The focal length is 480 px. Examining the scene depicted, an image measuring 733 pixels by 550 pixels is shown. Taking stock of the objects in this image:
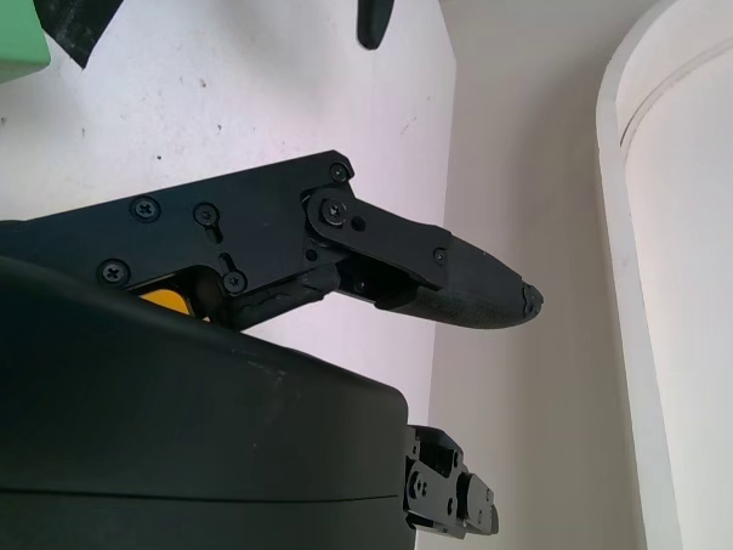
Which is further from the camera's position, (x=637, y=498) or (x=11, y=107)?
(x=637, y=498)

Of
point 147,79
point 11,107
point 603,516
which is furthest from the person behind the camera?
point 603,516

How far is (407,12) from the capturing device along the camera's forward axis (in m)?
0.636

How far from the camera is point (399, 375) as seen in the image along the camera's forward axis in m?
0.576

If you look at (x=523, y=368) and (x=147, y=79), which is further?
(x=523, y=368)

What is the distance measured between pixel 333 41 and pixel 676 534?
613 millimetres

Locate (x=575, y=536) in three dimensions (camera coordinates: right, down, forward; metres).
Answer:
(0.298, 0.371, 0.673)

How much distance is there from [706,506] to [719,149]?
0.570m

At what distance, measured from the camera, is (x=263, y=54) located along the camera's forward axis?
33.5 cm

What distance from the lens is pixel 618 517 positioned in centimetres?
65.8

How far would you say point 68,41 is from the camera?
7.98 inches

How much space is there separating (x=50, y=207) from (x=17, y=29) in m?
0.075

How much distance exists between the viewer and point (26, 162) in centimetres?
18.6

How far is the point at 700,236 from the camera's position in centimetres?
76.4

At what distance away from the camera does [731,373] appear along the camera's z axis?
2.215 ft

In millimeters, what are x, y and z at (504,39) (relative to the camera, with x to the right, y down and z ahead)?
(316, -540, 1082)

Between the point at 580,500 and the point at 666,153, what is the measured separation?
0.610m

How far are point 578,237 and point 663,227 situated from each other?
0.134 meters

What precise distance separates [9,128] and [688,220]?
0.902 metres

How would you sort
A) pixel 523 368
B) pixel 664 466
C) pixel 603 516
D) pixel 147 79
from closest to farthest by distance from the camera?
pixel 147 79 → pixel 664 466 → pixel 603 516 → pixel 523 368

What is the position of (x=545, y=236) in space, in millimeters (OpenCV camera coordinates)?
(333, -72, 883)

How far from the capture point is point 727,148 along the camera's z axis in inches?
31.30

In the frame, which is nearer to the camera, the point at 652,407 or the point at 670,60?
the point at 652,407
